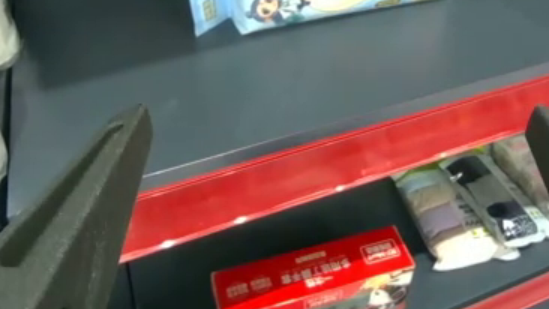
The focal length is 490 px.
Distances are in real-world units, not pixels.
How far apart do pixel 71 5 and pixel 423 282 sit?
58.3cm

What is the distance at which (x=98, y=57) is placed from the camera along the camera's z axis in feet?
1.376

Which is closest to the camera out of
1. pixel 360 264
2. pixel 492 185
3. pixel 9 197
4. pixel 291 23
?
pixel 9 197

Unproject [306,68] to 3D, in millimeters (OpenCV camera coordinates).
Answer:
(26, -69, 388)

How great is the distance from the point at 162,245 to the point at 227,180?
2.33 inches

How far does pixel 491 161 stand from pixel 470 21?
0.439m

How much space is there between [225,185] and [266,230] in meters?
0.488

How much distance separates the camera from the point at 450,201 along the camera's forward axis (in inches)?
30.05

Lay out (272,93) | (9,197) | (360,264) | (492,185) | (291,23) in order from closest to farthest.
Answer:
(9,197) → (272,93) → (291,23) → (360,264) → (492,185)

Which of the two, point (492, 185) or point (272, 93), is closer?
point (272, 93)

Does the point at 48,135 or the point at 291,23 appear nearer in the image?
the point at 48,135

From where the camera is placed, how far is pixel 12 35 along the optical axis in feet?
1.371

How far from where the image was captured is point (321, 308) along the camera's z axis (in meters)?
0.601

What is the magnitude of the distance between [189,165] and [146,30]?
0.184m

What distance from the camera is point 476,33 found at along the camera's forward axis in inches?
16.20

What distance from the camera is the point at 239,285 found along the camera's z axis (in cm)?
59.6

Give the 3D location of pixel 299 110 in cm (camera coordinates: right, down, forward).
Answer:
(1.8, -3.2, 35.2)

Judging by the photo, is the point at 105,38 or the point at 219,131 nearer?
the point at 219,131

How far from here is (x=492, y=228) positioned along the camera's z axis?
70.9 cm

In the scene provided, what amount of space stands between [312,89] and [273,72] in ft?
0.123

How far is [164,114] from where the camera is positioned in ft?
1.172

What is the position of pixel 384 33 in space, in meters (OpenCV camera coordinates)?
(0.097, -0.105, 0.418)

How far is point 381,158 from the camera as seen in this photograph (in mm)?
350
